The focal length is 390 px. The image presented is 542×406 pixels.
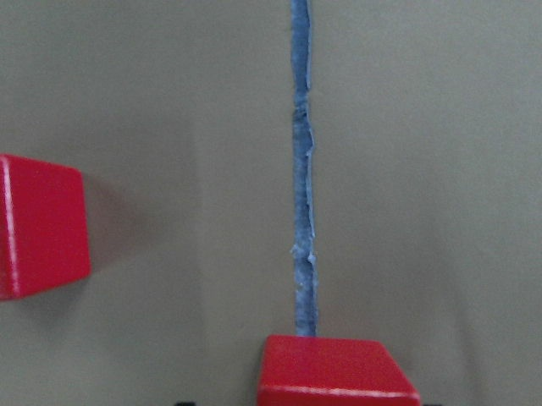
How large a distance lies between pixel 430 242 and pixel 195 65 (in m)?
0.130

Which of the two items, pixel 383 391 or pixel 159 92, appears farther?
pixel 159 92

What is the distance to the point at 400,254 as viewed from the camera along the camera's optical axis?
6.71 inches

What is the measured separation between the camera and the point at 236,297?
17.4cm

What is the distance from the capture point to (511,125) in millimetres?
169

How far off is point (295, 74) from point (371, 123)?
0.040 m

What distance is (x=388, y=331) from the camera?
17.0cm

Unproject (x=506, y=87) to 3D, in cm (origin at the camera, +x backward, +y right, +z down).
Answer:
(-17.0, 10.2, -5.0)

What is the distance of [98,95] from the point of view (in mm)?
179

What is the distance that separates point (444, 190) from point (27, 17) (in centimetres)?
20.6

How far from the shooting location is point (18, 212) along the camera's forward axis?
5.21 inches

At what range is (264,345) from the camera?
172mm

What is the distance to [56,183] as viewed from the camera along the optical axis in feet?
0.512

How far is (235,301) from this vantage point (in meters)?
0.174

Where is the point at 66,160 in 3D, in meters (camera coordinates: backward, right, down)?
(-0.179, -0.094, -0.019)

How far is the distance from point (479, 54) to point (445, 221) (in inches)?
2.93

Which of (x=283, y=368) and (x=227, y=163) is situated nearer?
(x=283, y=368)

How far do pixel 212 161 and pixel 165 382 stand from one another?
101mm

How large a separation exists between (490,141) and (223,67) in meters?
0.122

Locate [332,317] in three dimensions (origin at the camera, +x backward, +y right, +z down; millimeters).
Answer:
(-171, 26, 51)

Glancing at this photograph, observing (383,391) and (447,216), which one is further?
(447,216)
